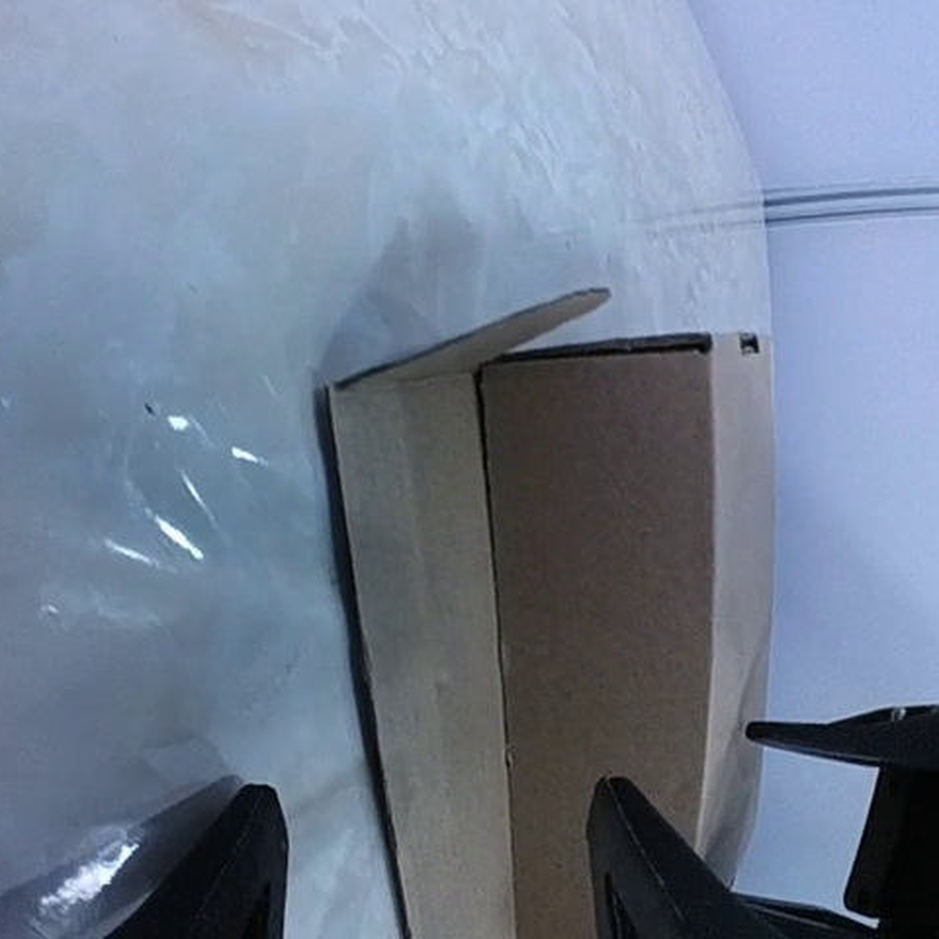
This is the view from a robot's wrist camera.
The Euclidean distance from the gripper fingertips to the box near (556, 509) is 7 cm.
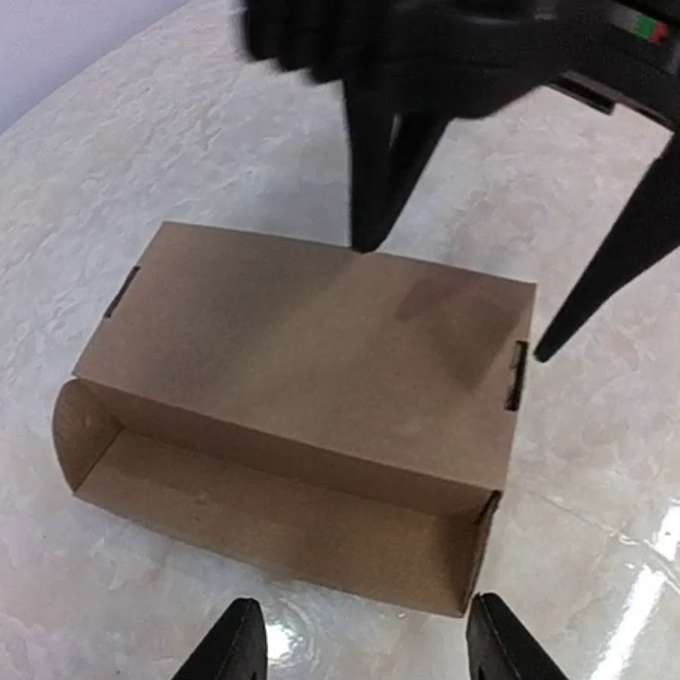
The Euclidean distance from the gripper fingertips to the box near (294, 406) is 11 cm.
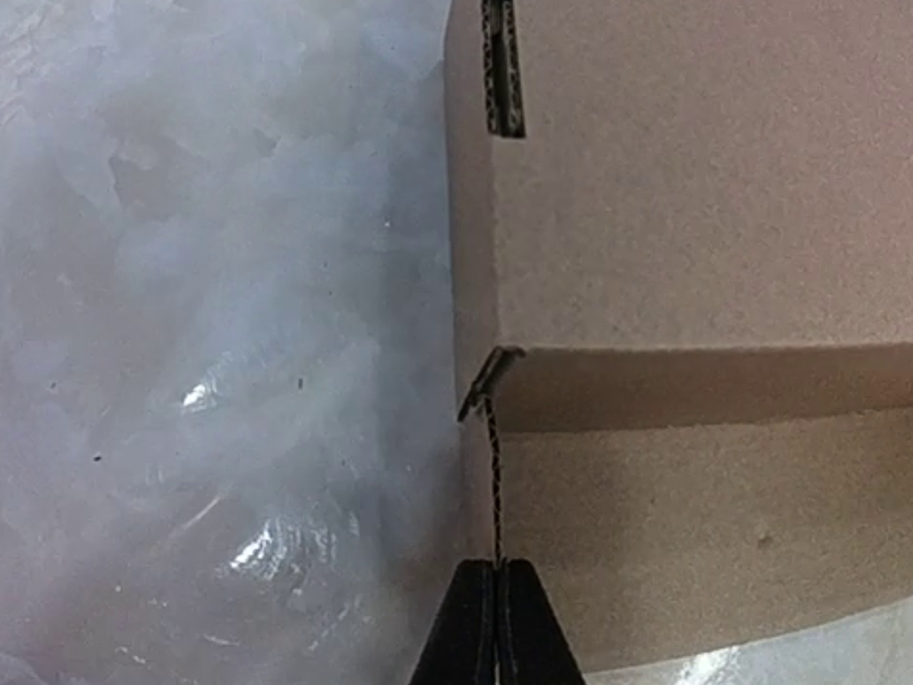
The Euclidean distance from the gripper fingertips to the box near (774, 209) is 7 cm.
